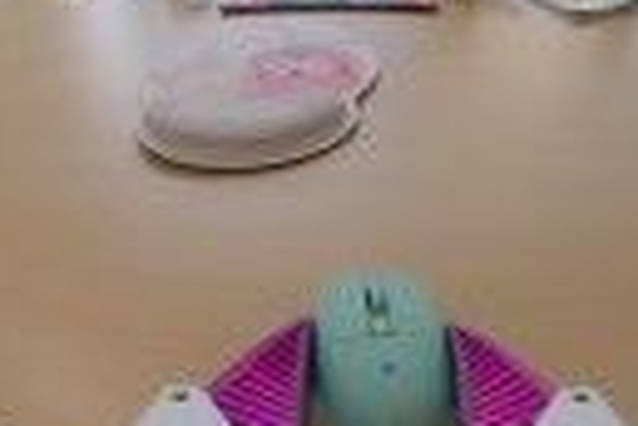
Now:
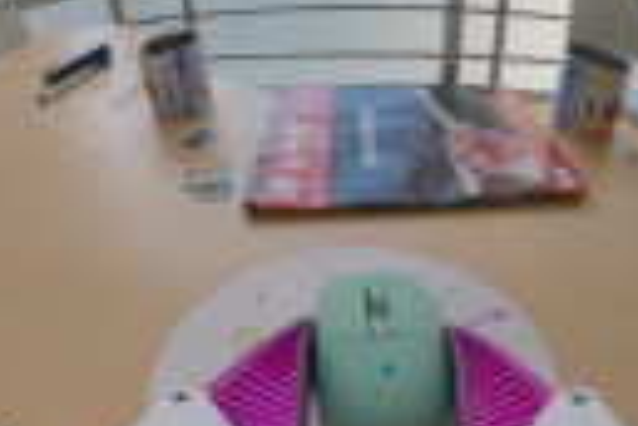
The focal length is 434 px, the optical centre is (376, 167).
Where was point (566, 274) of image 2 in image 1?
[410, 39]
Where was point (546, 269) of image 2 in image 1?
[397, 36]
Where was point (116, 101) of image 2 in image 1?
out of view
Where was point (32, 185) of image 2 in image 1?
[75, 22]
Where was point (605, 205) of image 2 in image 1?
[458, 19]
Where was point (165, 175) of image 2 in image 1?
[172, 5]
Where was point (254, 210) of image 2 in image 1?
[226, 12]
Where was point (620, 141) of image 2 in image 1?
out of view
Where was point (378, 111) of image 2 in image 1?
out of view
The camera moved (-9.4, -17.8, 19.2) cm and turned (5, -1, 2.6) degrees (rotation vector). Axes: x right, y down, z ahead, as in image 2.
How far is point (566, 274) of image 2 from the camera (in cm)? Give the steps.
In image 1: (410, 39)
Lens distortion: too large to triangulate
Depth ≈ 28.1 cm
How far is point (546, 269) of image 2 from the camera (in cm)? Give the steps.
In image 1: (397, 36)
Lens distortion: too large to triangulate
Depth ≈ 28.6 cm
